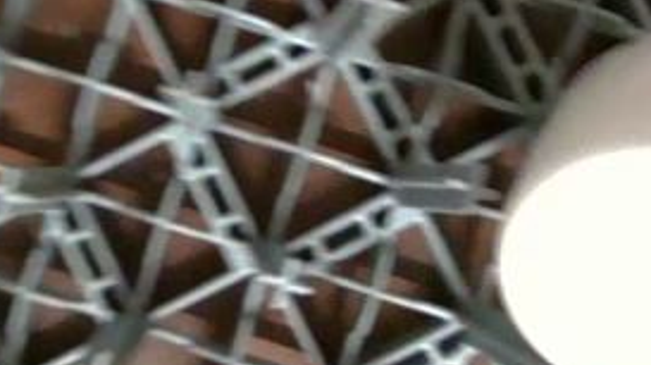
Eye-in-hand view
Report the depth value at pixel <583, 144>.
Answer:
7 in
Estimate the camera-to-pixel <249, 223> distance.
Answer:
11 in
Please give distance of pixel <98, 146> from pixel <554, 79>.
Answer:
6 in
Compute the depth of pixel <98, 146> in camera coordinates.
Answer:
11 in
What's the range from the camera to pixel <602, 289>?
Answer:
7 in
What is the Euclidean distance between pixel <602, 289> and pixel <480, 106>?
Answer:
4 in
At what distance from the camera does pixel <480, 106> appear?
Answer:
11 in
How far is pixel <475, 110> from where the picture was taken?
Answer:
11 in
